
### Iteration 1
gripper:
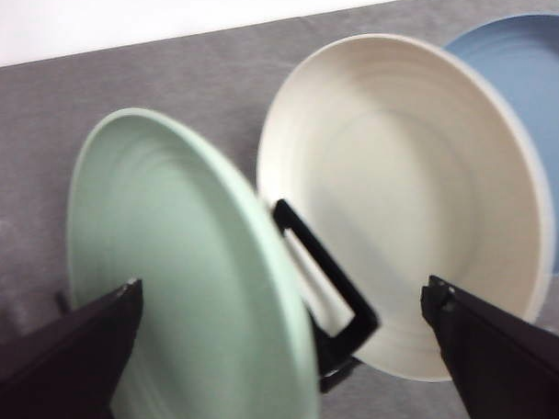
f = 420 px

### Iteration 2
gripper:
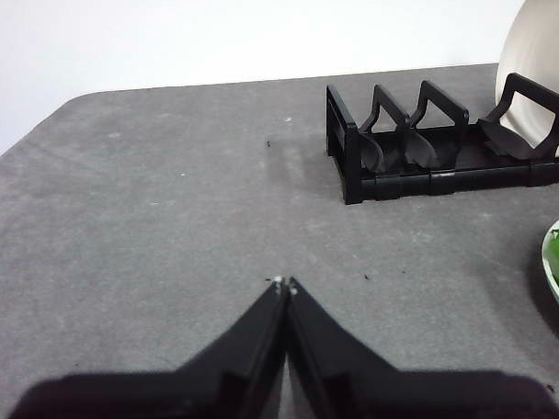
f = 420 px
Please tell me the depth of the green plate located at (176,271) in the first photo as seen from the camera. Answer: About 0.218 m.
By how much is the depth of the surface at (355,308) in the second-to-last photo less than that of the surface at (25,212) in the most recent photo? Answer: 0.159 m.
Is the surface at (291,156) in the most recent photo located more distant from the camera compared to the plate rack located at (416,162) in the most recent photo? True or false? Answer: True.
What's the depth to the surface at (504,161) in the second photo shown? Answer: About 0.424 m.
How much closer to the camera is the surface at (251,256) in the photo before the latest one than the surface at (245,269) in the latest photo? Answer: 0.163 m.
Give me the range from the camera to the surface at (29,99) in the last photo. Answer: About 0.744 m.
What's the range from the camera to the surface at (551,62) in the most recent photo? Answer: About 0.438 m.
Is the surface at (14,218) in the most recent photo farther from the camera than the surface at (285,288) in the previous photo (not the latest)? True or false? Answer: True.
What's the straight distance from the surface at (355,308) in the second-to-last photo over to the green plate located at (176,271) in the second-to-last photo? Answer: About 0.114 m.
